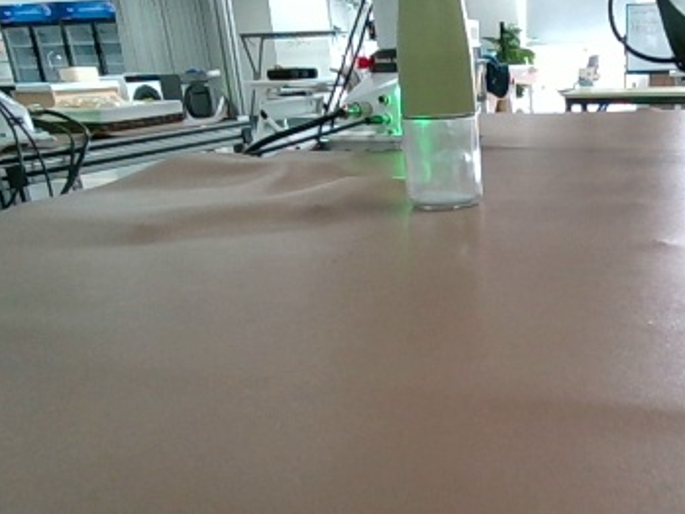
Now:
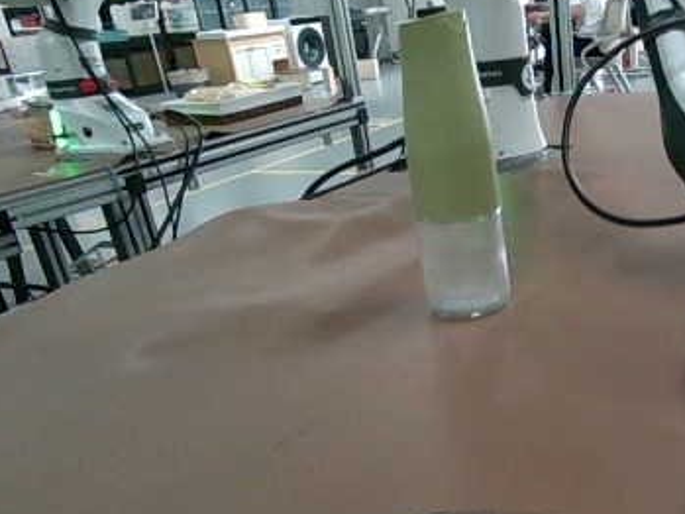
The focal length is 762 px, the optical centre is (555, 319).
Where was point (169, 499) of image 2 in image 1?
[239, 287]
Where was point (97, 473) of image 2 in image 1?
[153, 281]
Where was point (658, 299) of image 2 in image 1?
[610, 195]
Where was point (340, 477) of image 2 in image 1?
[393, 271]
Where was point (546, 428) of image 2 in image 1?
[557, 245]
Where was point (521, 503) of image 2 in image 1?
[560, 271]
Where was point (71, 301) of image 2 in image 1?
[30, 213]
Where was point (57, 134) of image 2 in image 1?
out of view
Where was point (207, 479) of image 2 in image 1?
[267, 278]
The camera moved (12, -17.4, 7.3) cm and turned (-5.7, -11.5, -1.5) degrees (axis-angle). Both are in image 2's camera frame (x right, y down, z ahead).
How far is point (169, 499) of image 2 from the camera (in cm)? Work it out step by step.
Same point in image 1: (239, 287)
Lens distortion: small
Corrected for the turn = (239, 287) rotated by (5.7, 11.5, 1.5) degrees = (406, 208)
Shift in y = 208 - 499 = -291 px
Pixels from centre = 208 - 319 = -111 px
Depth = (focal length * move down - pixels from centre * move ahead) / shift = (762 * (-17.4) - (-111) * 7.3) / (-291) = (-13258.8 - (-810.3)) / (-291) = -12448.5 / (-291) = 42.8 cm
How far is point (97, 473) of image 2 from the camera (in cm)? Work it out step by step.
Same point in image 1: (153, 281)
Lens distortion: small
Corrected for the turn = (153, 281) rotated by (5.7, 11.5, 1.5) degrees = (331, 202)
Shift in y = 202 - 473 = -271 px
Pixels from centre = 202 - 319 = -117 px
Depth = (focal length * move down - pixels from centre * move ahead) / shift = (762 * (-17.4) - (-117) * 7.3) / (-271) = (-13258.8 - (-854.1)) / (-271) = -12404.7 / (-271) = 45.8 cm
